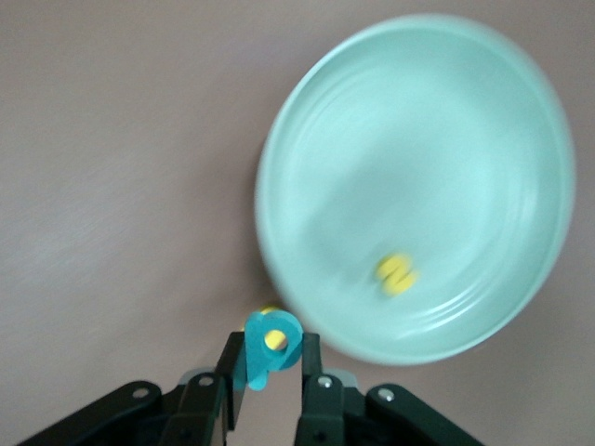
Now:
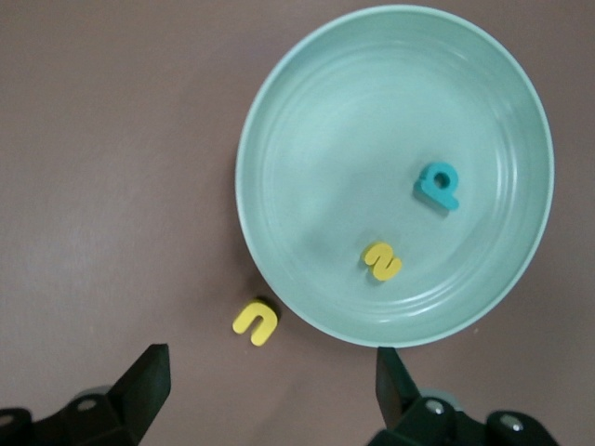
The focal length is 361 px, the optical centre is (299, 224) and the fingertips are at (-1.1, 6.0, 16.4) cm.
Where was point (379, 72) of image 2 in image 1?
[404, 87]
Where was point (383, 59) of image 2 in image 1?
[409, 75]
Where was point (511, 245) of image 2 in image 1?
[523, 265]
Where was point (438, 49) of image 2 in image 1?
[463, 69]
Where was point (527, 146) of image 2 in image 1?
[540, 173]
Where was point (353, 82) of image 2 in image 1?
[379, 94]
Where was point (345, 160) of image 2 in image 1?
[366, 170]
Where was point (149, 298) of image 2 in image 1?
[154, 301]
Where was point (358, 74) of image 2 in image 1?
[384, 87]
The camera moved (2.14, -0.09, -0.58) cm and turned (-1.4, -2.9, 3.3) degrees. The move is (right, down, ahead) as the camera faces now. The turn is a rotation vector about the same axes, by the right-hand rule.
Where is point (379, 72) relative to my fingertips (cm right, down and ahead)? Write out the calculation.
Match in image 1: (404, 87)
Lens distortion: small
Without the rotation = (404, 87) rotated by (1.4, 2.9, -3.3) degrees = (417, 68)
Shift in x = 417 - 379 = 38 px
Pixels from centre = 417 - 299 = 118 px
Depth = (focal length * move right - pixels from centre * move ahead) / shift = (361 * 2.14 - 118 * (-0.58)) / 38 = (772.54 - (-68.44)) / 38 = 840.98 / 38 = 22.1 cm
Right of the camera = (x - centre x) * depth / focal length = (379 - 299) * 22.1 / 361 = 4.9 cm
Down from the camera = (y - centre y) * depth / focal length = (72 - 224) * 22.1 / 361 = -9.3 cm
Offset = (right, down, depth) - fingertips = (4.9, -9.3, 22.1) - (-1.1, 6.0, 16.4) = (6.0, -15.3, 5.7) cm
Between the fingers? no
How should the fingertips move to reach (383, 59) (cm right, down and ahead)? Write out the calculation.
Match in image 1: (409, 75)
Lens distortion: small
Without the rotation = (409, 75) rotated by (1.4, 2.9, -3.3) degrees = (421, 55)
Shift in x = 421 - 383 = 38 px
Pixels from centre = 421 - 299 = 122 px
Depth = (focal length * move right - pixels from centre * move ahead) / shift = (361 * 2.14 - 122 * (-0.58)) / 38 = (772.54 - (-70.76)) / 38 = 843.3 / 38 = 22.2 cm
Right of the camera = (x - centre x) * depth / focal length = (383 - 299) * 22.2 / 361 = 5.2 cm
Down from the camera = (y - centre y) * depth / focal length = (59 - 224) * 22.2 / 361 = -10.1 cm
Offset = (right, down, depth) - fingertips = (5.2, -10.1, 22.2) - (-1.1, 6.0, 16.4) = (6.3, -16.1, 5.8) cm
Between the fingers? no
